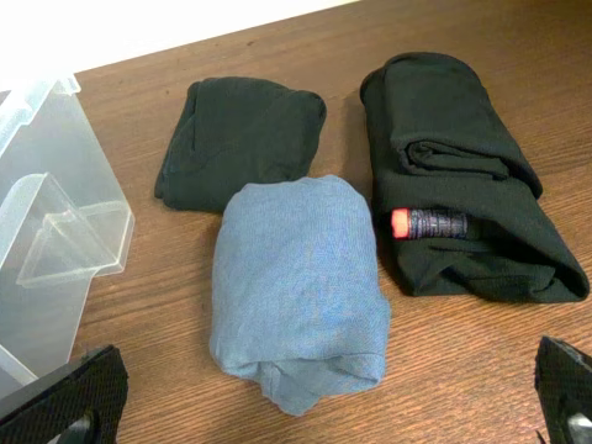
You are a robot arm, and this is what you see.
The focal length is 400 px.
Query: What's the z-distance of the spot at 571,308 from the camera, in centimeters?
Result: 22.8
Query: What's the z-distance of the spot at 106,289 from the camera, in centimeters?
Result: 28.9
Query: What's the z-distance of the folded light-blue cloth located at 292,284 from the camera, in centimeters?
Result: 19.3
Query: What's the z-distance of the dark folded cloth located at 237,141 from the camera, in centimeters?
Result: 30.0
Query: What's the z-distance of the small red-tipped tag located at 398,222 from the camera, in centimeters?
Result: 24.4
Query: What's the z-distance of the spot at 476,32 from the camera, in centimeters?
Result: 47.8
